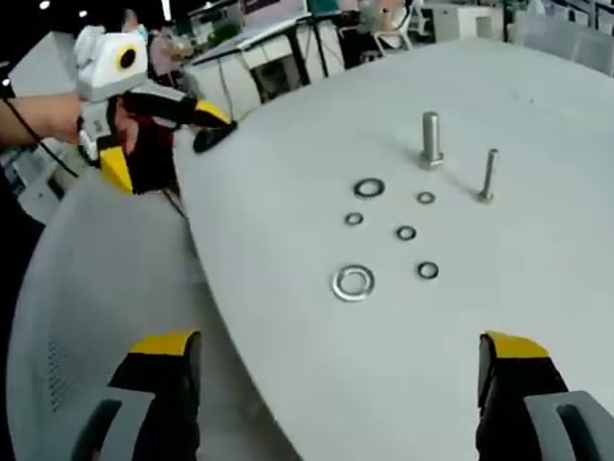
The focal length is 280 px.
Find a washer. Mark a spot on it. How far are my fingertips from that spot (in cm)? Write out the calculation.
Where the fingertips would meet: pixel (334, 342), depth ≈ 12.5 cm
Washer: pixel (350, 271), depth ≈ 23.5 cm
Forward = object depth - fingertip depth = 23.5 - 12.5 = 11.0 cm
Right of the fingertips ≈ 1.6 cm
Down from the fingertips ≈ -1.4 cm
Total distance = √(forward² + right² + down²) = √(11.0² + 1.6² + (-1.4)²) = 11.2 cm
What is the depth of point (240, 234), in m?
0.304
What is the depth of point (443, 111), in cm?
40.8
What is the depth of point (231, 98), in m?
2.087
